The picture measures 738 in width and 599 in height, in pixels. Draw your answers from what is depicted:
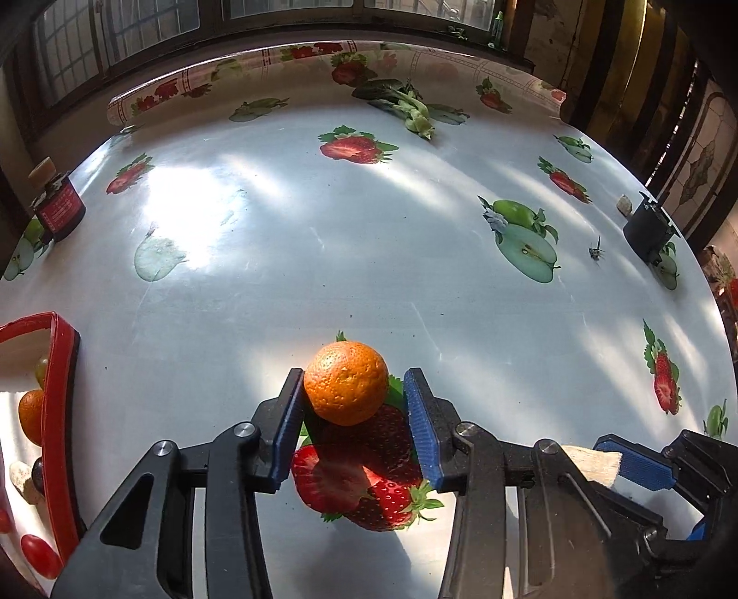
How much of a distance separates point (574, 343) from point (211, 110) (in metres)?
0.520

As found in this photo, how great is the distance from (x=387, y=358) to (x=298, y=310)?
5.2cm

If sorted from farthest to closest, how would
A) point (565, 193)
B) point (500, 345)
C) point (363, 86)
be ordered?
point (363, 86) > point (565, 193) > point (500, 345)

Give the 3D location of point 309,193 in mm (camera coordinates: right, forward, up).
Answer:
(-34, 201, 82)

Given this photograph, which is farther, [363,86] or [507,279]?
[363,86]

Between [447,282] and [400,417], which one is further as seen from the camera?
[447,282]

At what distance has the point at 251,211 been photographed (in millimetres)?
190

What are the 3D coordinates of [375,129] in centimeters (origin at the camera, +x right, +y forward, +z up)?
(2.3, 27.2, 19.1)

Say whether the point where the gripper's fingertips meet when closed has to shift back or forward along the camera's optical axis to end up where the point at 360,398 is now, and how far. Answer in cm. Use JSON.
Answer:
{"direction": "back", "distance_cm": 3.0}

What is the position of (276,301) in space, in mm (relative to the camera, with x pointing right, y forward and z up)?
(-42, 150, 1)

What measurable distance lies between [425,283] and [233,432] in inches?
5.01

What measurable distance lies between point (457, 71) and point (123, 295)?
22.45 inches

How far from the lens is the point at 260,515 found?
0.093m

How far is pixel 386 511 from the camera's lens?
0.320ft

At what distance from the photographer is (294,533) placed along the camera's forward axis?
89 mm

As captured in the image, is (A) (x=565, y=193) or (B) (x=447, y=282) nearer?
(B) (x=447, y=282)

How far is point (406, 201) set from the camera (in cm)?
20.1

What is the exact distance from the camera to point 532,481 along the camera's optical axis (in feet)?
0.184

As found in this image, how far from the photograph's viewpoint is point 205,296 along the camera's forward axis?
15.0 cm

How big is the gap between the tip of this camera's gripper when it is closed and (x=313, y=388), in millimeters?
31

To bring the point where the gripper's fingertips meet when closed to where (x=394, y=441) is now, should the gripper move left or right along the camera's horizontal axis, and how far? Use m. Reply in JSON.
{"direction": "right", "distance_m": 0.018}

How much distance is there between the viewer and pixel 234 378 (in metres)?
0.126

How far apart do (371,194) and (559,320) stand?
0.162 m

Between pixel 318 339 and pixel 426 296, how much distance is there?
0.065 meters

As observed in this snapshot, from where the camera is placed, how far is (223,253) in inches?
6.60

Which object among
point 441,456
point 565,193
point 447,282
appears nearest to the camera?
point 441,456

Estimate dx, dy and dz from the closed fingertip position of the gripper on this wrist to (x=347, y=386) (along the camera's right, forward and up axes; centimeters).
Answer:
(-0.3, -3.0, 0.4)
